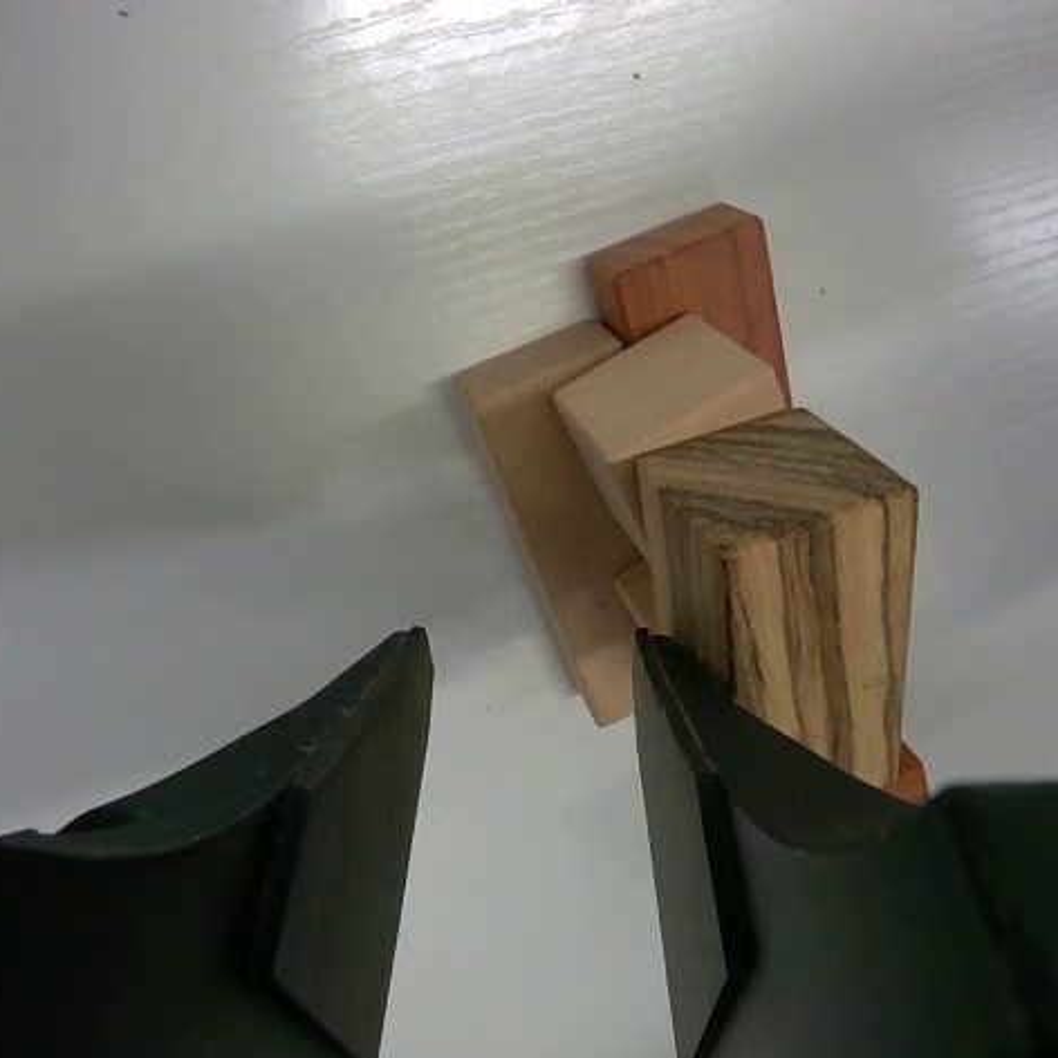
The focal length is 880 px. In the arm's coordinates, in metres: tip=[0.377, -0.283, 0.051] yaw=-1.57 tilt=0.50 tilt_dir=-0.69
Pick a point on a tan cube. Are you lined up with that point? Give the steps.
Tan cube: at (680, 386)
Spot straight below the gripper: (468, 540)
Gap right in the image ≈ 0.028 m
Gap up in the image ≈ 0.042 m
Image right, in the arm's axes = (cos(yaw), sin(yaw)) = (cos(-1.57), sin(-1.57)) = (0.001, -1.000)
Image up, in the arm's axes = (-sin(yaw), cos(yaw)) = (1.000, 0.001)
Move = gap right · image right + gap up · image up = 0.028 · (0.001, -1.000) + 0.042 · (1.000, 0.001) = (0.042, -0.028) m
New position = tip + move = (0.377, -0.283) + (0.042, -0.028) = (0.419, -0.311) m
Distance to move = √(0.042² + (-0.028)²) = 0.050 m
Lined up (within 0.02 m)? 0.050 ≥ 0.02, so no
